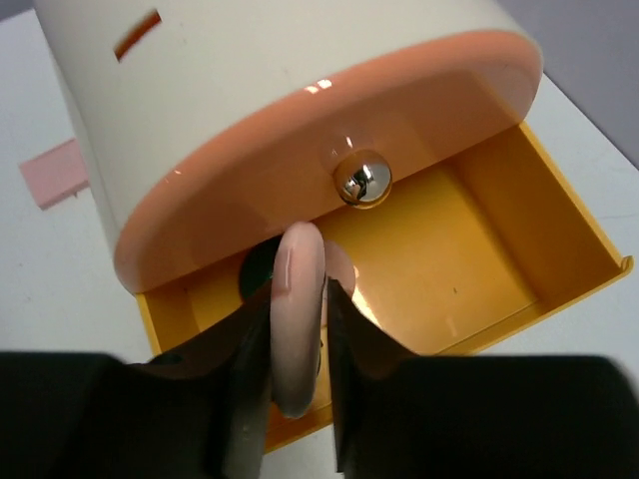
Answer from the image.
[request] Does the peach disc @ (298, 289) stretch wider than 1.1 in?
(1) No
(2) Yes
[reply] 1
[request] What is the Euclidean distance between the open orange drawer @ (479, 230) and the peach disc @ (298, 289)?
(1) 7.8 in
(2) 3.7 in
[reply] 1
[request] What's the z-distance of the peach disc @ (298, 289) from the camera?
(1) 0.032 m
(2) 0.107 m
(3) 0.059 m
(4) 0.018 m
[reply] 2
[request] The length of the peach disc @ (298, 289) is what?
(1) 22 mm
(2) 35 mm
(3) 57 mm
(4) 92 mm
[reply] 3
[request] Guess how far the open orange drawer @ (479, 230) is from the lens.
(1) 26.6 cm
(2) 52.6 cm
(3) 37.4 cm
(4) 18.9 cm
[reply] 1
